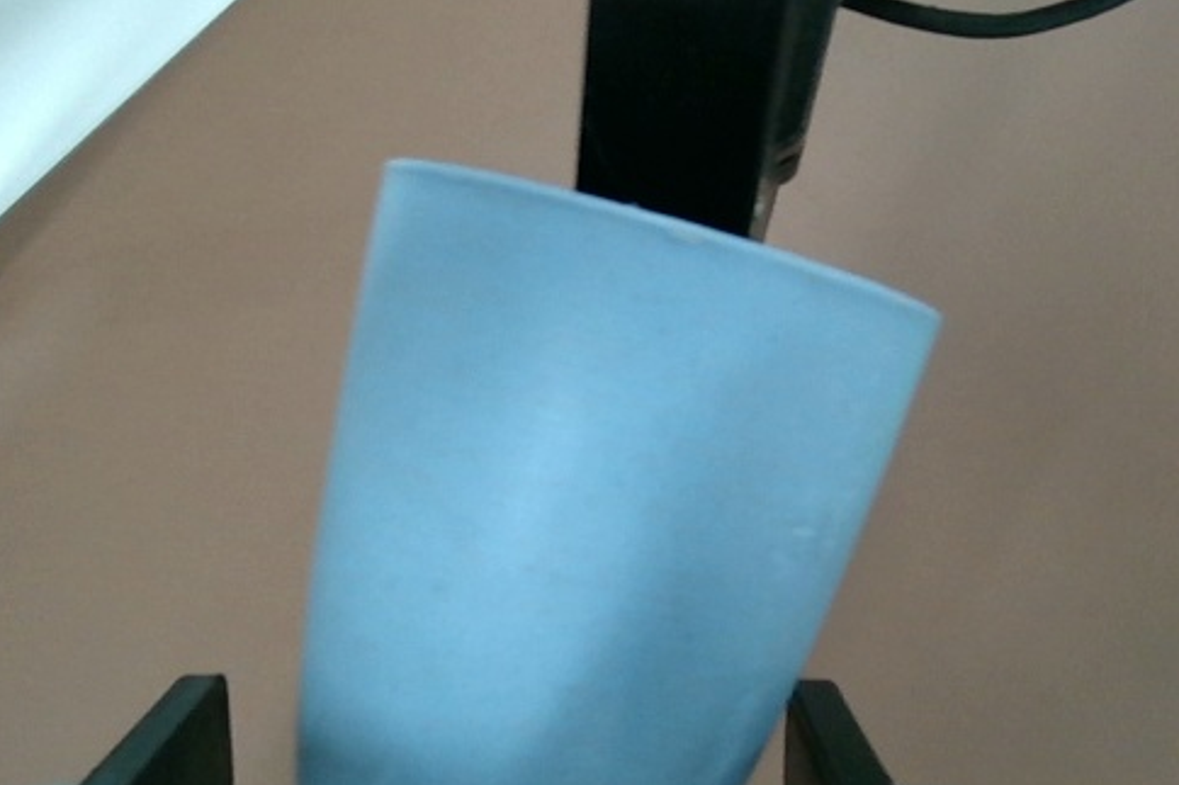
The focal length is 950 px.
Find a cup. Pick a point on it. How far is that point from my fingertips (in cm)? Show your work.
Where the fingertips would meet: at (507, 735), depth ~ 16.4 cm
Cup: at (621, 416), depth ~ 11.8 cm
Ahead = object depth - fingertip depth = 11.8 - 16.4 = -4.6 cm
Right of the fingertips ~ 1.7 cm
Down from the fingertips ~ -5.8 cm
Distance = sqrt(ahead**2 + right**2 + down**2) = sqrt((-4.6)**2 + 1.7**2 + (-5.8)**2) = 7.6 cm
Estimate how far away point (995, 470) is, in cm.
64.6
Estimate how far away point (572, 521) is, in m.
0.121
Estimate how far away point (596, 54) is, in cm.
16.8
